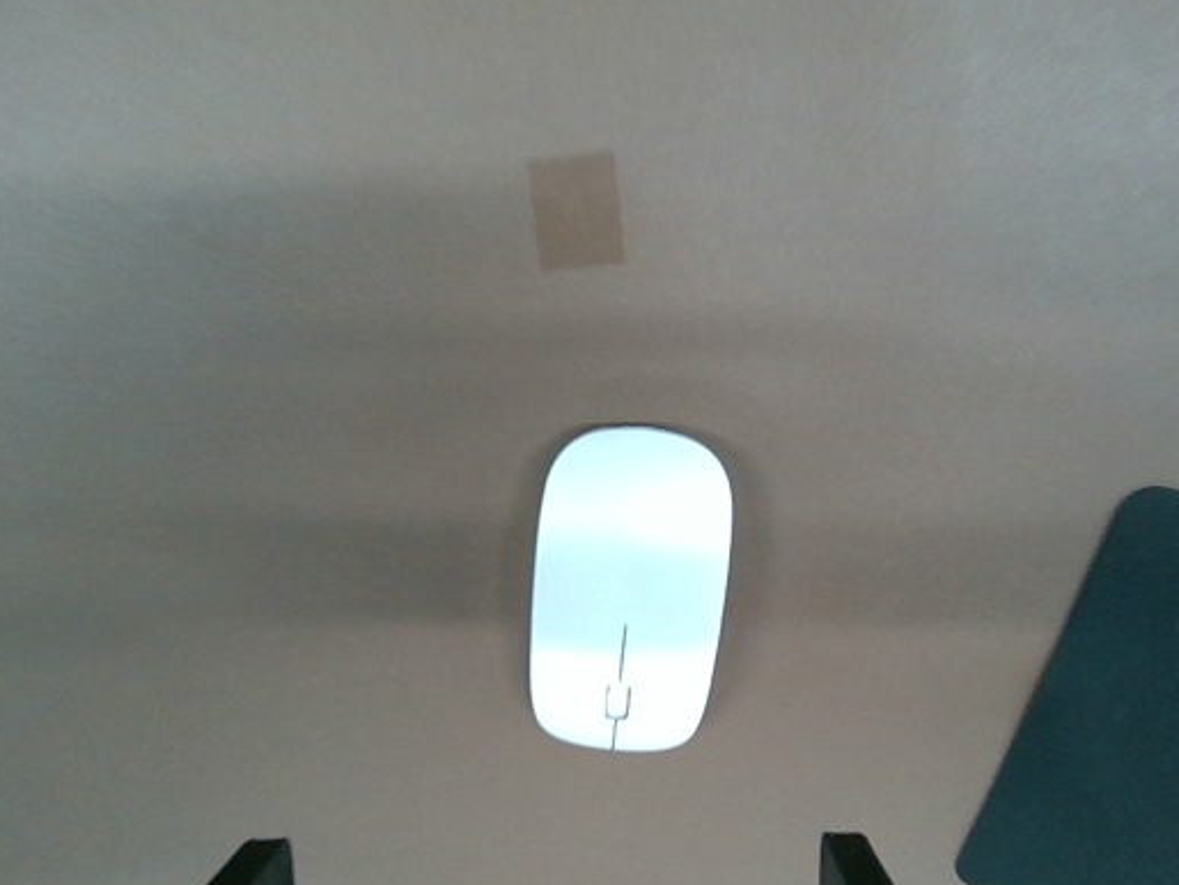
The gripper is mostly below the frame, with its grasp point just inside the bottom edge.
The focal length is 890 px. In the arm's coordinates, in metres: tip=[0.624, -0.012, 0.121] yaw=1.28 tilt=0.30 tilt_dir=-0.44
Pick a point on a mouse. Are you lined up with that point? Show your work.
Mouse: pixel (631, 622)
Going straight down, the gripper lands at: (600, 574)
Offset right in the image ≈ 0.009 m
Offset up in the image ≈ -0.016 m
Image right, in the arm's axes = (cos(yaw), sin(yaw)) = (cos(1.28), sin(1.28)) = (0.287, 0.958)
Image up, in the arm's axes = (-sin(yaw), cos(yaw)) = (-0.958, 0.287)
Move = offset right · image right + offset up · image up = 0.009 · (0.287, 0.958) + (-0.016) · (-0.958, 0.287) = (0.018, 0.004) m
Target = tip + move = (0.624, -0.012) + (0.018, 0.004) = (0.642, -0.008) m
Length of the move = √(0.018² + 0.004²) = 0.018 m
Lined up (within 0.02 m)? 0.018 < 0.02, so yes
